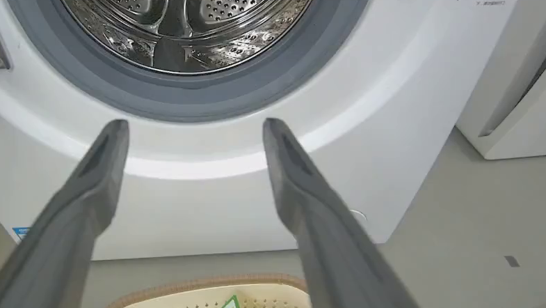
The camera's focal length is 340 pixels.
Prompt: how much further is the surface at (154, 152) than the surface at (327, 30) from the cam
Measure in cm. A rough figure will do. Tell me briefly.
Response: Roughly 7 cm.

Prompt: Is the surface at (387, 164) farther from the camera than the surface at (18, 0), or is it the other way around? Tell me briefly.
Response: I think the surface at (387, 164).

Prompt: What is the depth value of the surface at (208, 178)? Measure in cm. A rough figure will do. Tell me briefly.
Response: The surface at (208, 178) sits about 44 cm away.

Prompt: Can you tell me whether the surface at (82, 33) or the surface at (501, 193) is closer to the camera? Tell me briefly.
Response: Should be the surface at (82, 33).

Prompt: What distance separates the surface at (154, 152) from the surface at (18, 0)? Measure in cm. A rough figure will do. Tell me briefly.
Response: Around 23 cm.

